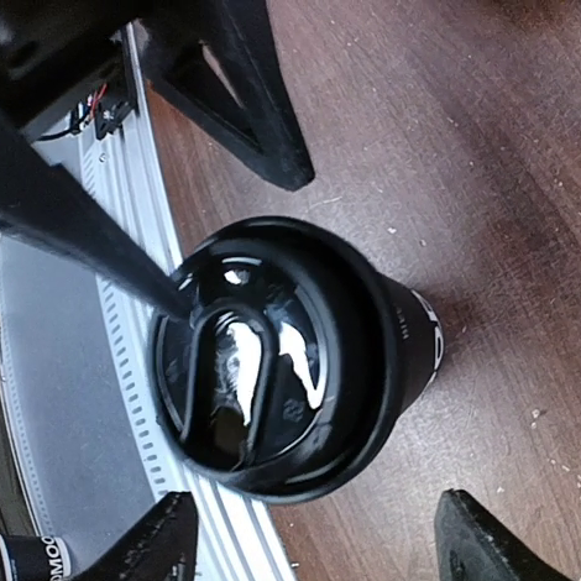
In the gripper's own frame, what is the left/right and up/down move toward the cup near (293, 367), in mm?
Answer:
6 to the left, 28 up
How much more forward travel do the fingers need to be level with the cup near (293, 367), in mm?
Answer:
26
